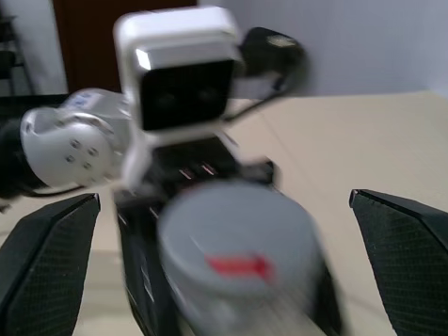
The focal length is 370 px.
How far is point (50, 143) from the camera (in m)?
0.257
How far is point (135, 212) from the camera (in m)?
0.147
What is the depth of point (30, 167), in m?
0.262
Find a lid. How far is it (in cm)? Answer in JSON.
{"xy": [236, 237], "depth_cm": 9.6}
